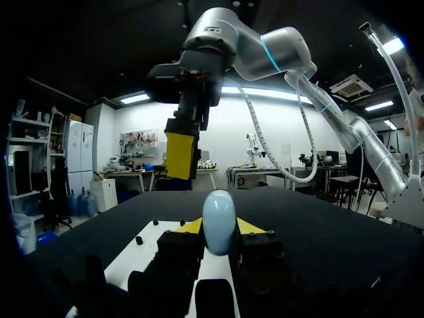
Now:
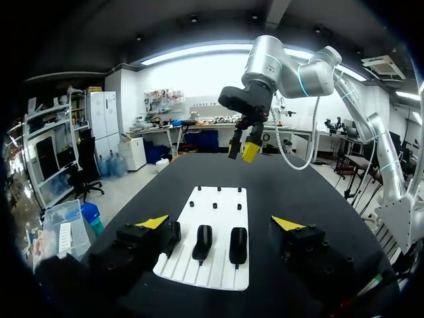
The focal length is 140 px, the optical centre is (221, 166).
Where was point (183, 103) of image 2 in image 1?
[157, 147]
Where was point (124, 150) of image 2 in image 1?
[96, 189]
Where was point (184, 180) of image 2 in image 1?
[140, 213]
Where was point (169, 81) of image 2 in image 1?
[145, 125]
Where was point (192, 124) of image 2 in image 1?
[164, 169]
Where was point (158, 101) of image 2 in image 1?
[132, 143]
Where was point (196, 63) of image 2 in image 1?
[171, 106]
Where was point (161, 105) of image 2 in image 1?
[136, 148]
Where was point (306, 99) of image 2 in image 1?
[278, 138]
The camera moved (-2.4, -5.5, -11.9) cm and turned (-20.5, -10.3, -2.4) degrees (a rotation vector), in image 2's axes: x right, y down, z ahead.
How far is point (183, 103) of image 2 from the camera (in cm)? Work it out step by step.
Same point in image 1: (157, 147)
Lens distortion: too large to triangulate
Depth ≈ 296.3 cm
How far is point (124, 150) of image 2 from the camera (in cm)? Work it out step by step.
Same point in image 1: (96, 189)
Lens distortion: too large to triangulate
Depth ≈ 223.9 cm
